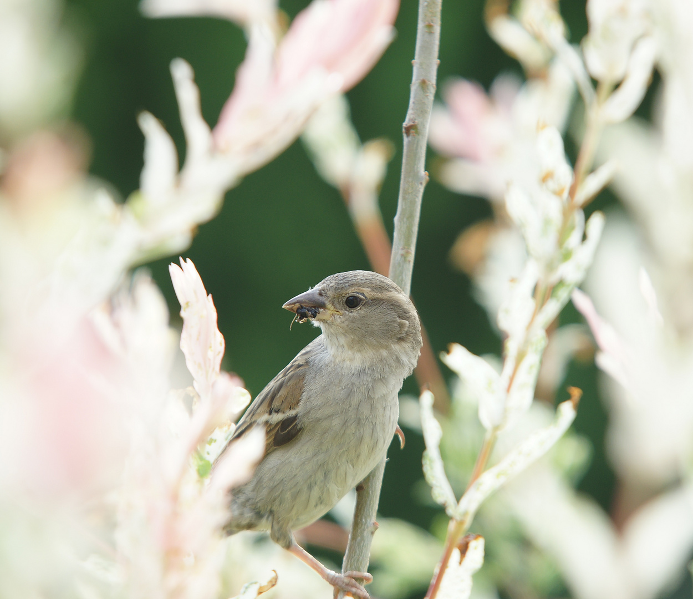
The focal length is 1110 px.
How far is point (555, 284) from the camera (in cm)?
24.3
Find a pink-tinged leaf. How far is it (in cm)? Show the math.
Pixel: (197, 327)
Edges: (181, 258), (208, 396)
Size in pixels = sqrt((208 - 181)**2 + (396 - 258)**2) = 141 px
Actual size ~ 3.0 cm
Distance from the camera = focal length * actual size / size in pixels = 1110 * 3.0 / 141 = 23.6 cm
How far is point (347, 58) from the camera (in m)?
0.252
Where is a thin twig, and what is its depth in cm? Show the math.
Pixel: (381, 264)
Edges: (348, 191), (446, 412)
Size in pixels = sqrt((446 - 348)**2 + (412 - 191)**2) = 242 px
Actual size ~ 8.1 cm
Distance from the camera = focal length * actual size / size in pixels = 1110 * 8.1 / 242 = 37.2 cm
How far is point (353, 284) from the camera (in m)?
0.424
